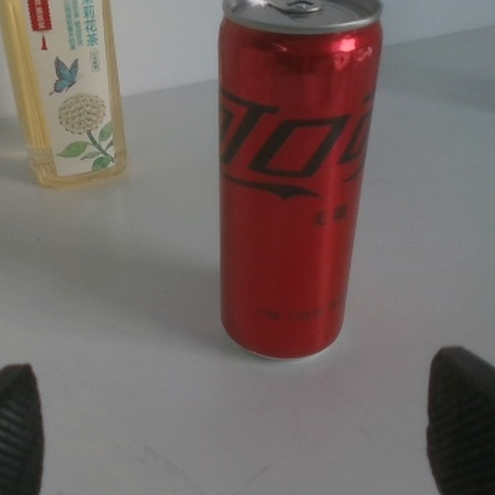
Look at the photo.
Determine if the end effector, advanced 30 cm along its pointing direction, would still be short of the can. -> No.
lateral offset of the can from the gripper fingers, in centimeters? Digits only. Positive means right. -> +2.5
